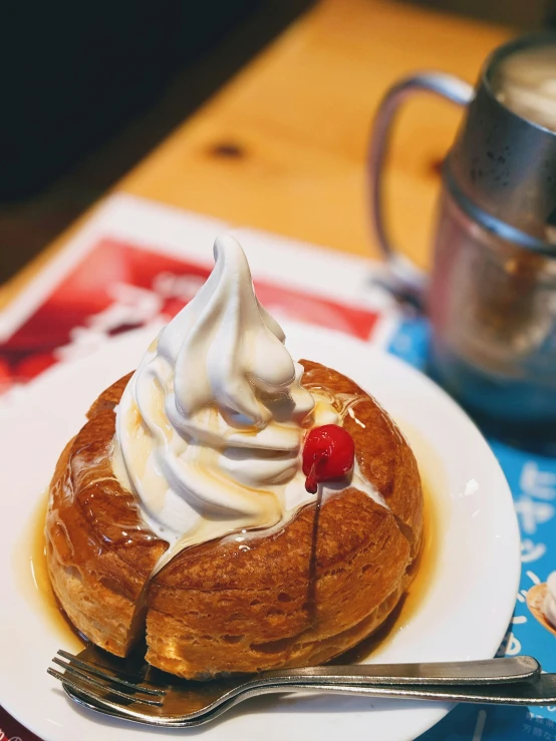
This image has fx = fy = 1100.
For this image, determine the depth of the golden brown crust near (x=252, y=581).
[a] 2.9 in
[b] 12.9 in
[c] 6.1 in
[b]
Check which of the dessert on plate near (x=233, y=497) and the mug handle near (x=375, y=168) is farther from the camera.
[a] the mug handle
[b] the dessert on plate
[a]
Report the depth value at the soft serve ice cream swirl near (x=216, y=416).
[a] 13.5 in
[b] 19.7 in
[a]
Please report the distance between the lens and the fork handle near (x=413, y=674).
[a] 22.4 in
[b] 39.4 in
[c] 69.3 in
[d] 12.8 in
[d]
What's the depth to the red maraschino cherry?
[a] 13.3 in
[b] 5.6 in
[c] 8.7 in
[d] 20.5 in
[a]
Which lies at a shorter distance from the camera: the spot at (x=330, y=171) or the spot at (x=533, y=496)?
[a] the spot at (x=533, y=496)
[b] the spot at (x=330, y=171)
[a]
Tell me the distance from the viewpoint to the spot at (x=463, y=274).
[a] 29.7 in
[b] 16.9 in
[b]
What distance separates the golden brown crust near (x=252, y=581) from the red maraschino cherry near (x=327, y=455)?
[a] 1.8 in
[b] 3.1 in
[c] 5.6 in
[a]
